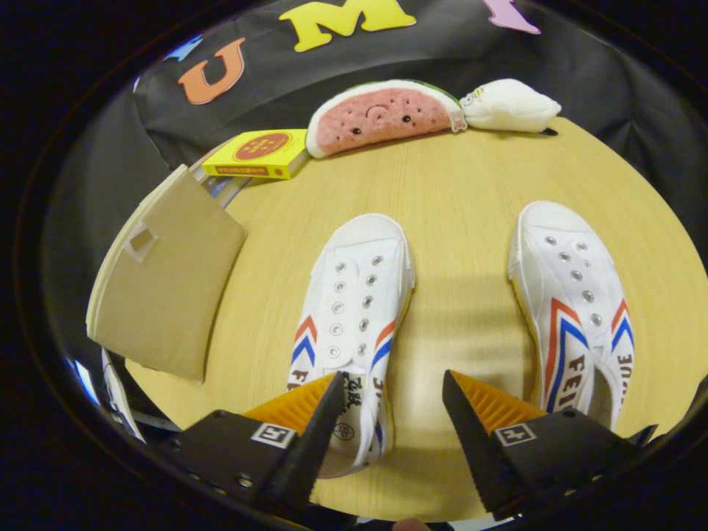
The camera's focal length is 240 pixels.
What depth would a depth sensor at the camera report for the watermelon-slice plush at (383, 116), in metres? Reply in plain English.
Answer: About 0.330 metres from the camera.
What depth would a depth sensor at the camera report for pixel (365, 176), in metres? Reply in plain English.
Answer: About 0.344 metres from the camera.
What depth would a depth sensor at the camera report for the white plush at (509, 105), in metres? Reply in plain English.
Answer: About 0.236 metres from the camera.
